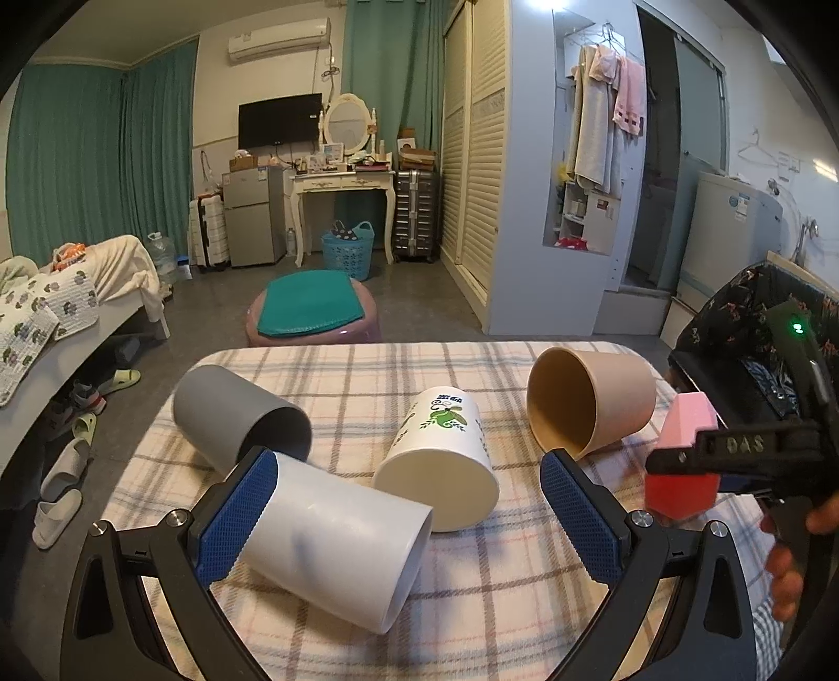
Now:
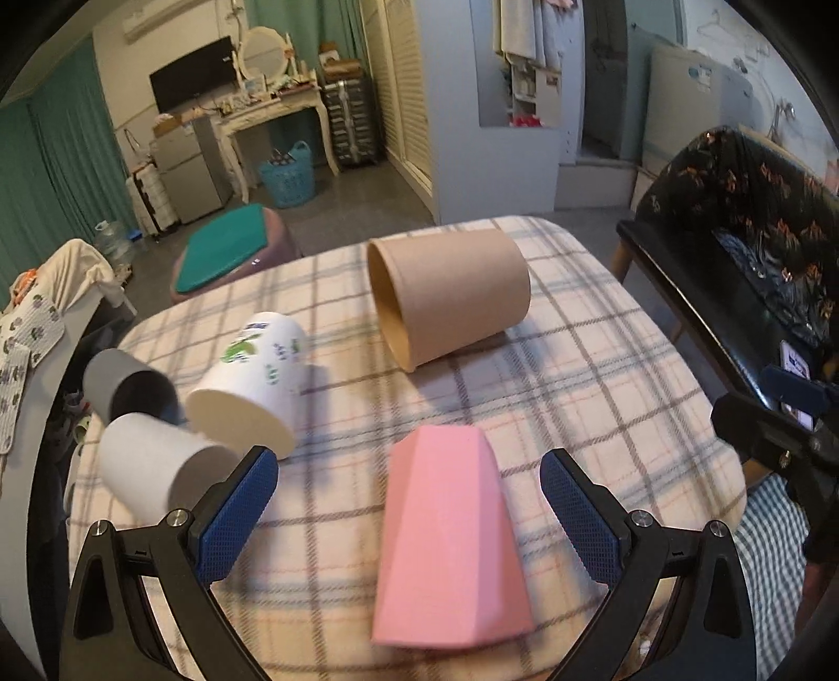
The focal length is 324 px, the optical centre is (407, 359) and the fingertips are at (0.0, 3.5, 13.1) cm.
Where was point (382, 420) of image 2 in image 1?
[543, 502]
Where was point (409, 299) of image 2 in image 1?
[602, 406]
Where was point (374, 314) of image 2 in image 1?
[519, 410]
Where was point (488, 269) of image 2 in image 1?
[639, 388]
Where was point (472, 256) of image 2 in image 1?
[632, 376]
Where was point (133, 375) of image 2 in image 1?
[278, 410]
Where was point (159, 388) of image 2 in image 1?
[299, 432]
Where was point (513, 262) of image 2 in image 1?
[650, 385]
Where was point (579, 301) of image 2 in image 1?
[662, 419]
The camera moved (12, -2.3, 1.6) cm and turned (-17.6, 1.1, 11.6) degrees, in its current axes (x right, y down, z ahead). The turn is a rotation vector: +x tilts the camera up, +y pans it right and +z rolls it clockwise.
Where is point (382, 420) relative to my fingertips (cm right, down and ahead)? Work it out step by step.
In image 1: (543, 502)
Lens distortion: too large to triangulate
Estimated depth ≈ 20.2 cm
Right of the camera = (x - centre x) · depth / focal length = (382 - 407) · 20.2 / 324 = -1.6 cm
Down from the camera = (y - centre y) · depth / focal length = (420 - 359) · 20.2 / 324 = 3.8 cm
Offset = (right, down, depth) - fingertips = (-1.6, 3.8, 20.2) - (0.0, 3.5, 13.1) = (-1.6, 0.3, 7.1) cm
If I closed now, would that point be between the fingertips? no
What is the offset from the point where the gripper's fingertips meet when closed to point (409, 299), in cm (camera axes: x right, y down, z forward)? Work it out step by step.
In image 1: (602, 406)
Lens distortion: too large to triangulate
Estimated depth ≈ 16.6 cm
Right of the camera = (x - centre x) · depth / focal length = (409 - 407) · 16.6 / 324 = 0.1 cm
Down from the camera = (y - centre y) · depth / focal length = (299 - 359) · 16.6 / 324 = -3.1 cm
Offset = (right, down, depth) - fingertips = (0.1, -3.1, 16.6) - (0.0, 3.5, 13.1) = (0.1, -6.6, 3.5) cm
If I closed now, would that point be between the fingertips? no
